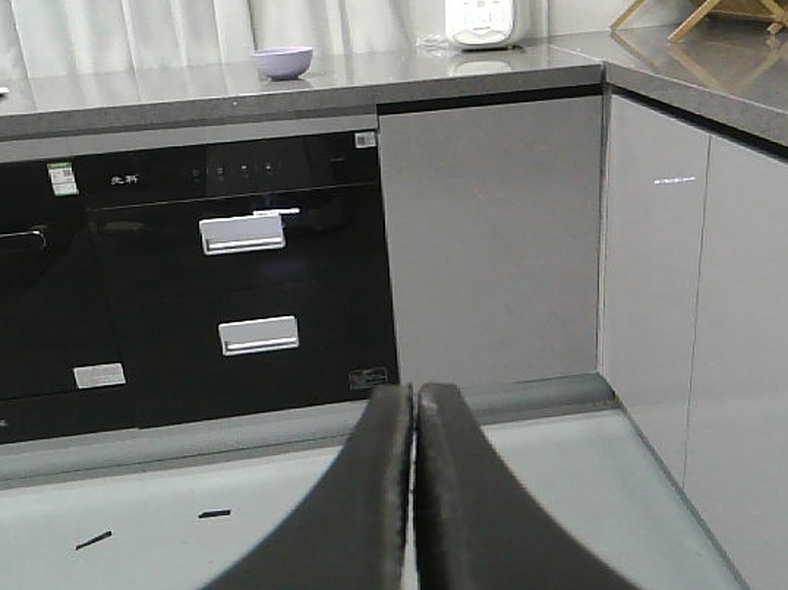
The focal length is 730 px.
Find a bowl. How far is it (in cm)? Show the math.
Location: (281, 63)
Edges: (254, 63), (309, 63)
Apparent span = 309 - 254 = 55 px
True span: about 11.3 cm
Depth = focal length * true span / apparent span = 730 * 11.3 / 55 = 150.0 cm
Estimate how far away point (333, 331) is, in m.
1.59
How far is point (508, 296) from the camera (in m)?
1.60
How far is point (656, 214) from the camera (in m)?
1.26
